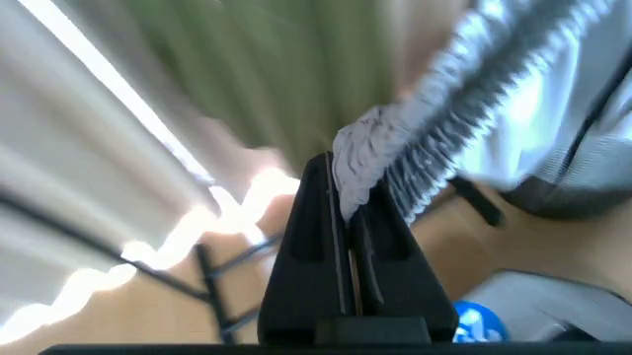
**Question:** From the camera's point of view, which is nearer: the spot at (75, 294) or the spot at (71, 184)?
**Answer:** the spot at (71, 184)

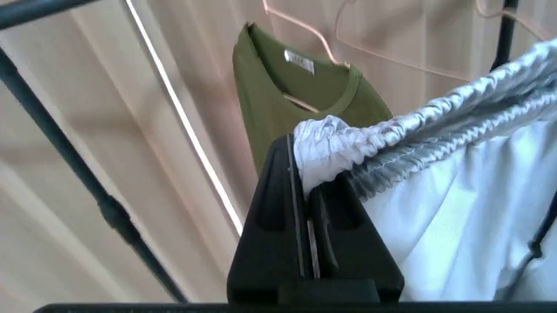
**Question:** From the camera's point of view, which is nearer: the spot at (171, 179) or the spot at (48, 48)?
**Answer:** the spot at (48, 48)

